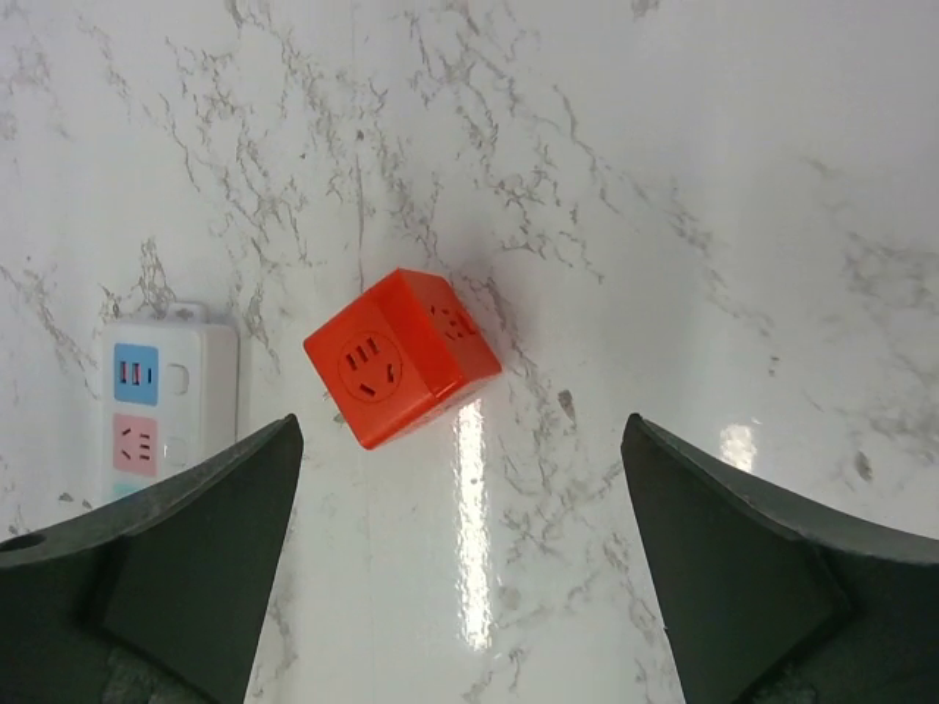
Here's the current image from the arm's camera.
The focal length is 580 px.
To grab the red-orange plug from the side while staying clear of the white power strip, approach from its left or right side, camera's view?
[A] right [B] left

A

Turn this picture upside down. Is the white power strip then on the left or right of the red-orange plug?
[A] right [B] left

A

